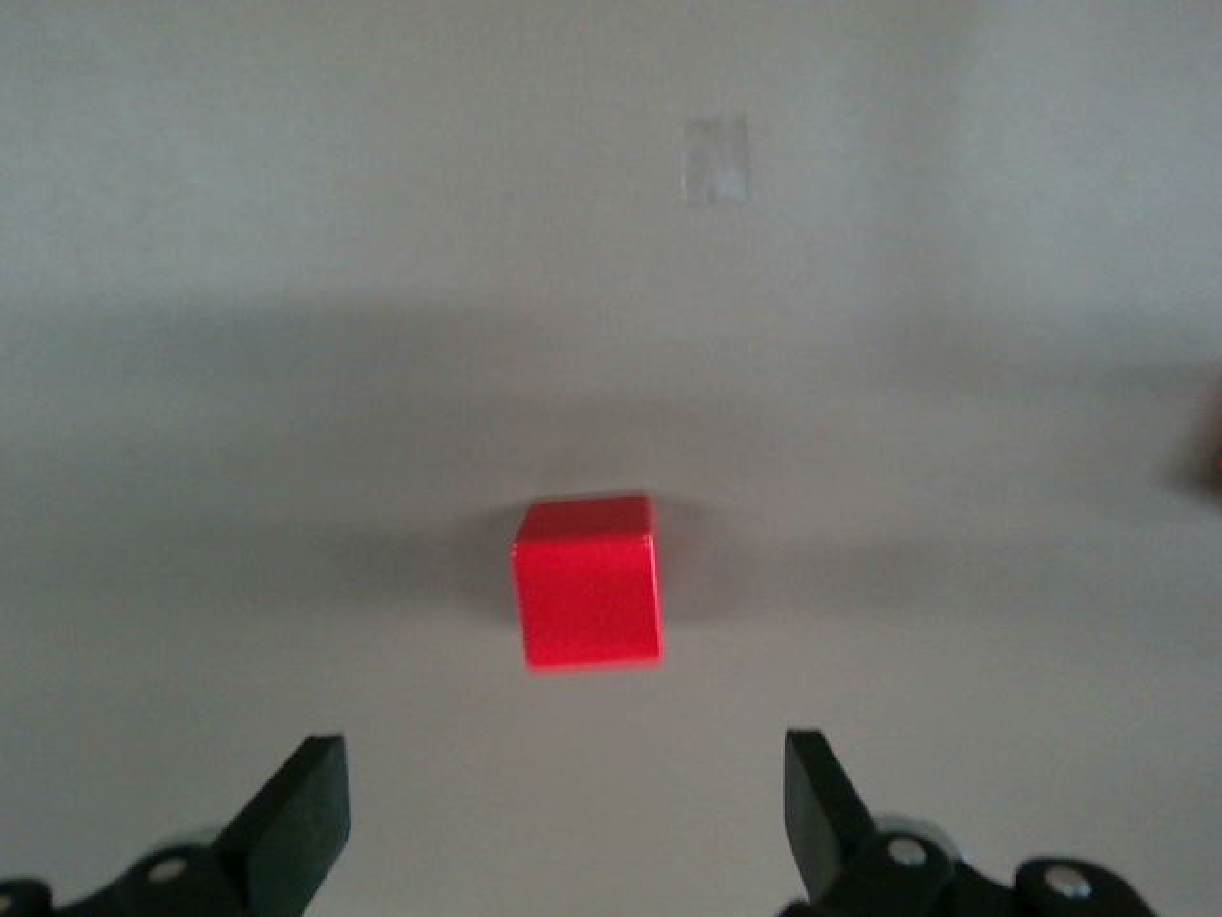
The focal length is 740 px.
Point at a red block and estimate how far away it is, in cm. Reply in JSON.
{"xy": [583, 553], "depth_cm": 25.3}
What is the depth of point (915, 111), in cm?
25.9
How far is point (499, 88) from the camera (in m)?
0.257
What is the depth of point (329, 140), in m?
0.262
